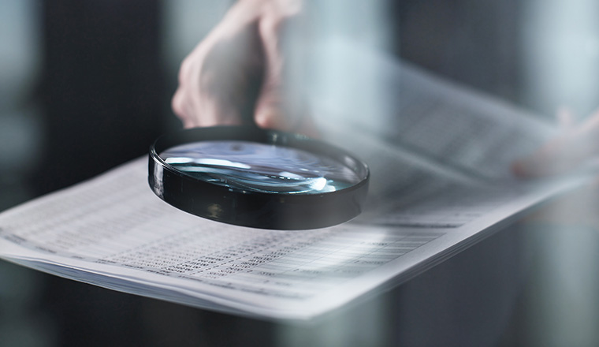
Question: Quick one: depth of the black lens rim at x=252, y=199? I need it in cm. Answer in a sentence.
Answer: The estimated depth of the black lens rim at x=252, y=199 from the camera is 28.3 centimeters.

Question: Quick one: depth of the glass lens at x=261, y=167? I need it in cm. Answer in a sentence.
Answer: The estimated depth of the glass lens at x=261, y=167 from the camera is 33.2 centimeters.

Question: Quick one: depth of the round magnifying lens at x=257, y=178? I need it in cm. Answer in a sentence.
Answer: The estimated depth of the round magnifying lens at x=257, y=178 from the camera is 31.4 centimeters.

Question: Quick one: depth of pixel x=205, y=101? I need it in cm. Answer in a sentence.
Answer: The estimated depth of pixel x=205, y=101 from the camera is 40.4 centimeters.

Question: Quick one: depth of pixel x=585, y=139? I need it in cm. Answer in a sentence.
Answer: The estimated depth of pixel x=585, y=139 from the camera is 43.6 centimeters.

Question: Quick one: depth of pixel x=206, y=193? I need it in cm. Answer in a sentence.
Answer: The estimated depth of pixel x=206, y=193 from the camera is 28.5 centimeters.

